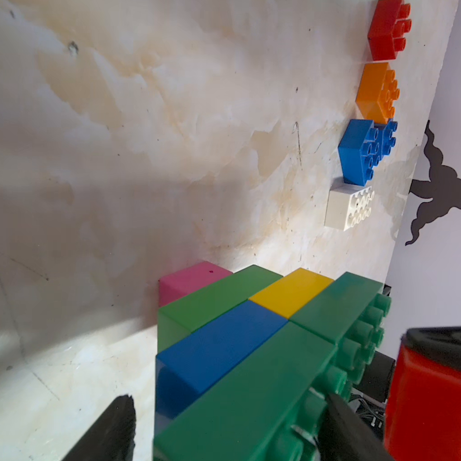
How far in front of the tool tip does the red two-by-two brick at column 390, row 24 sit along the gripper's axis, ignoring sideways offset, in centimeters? 23.2 centimeters
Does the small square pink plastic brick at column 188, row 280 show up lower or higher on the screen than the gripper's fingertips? higher
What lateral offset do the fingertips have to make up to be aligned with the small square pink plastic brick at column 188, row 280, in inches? left: 0.6 inches
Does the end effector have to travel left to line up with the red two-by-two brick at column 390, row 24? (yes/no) no
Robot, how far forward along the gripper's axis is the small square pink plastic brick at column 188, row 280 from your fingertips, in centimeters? 5.3 centimeters
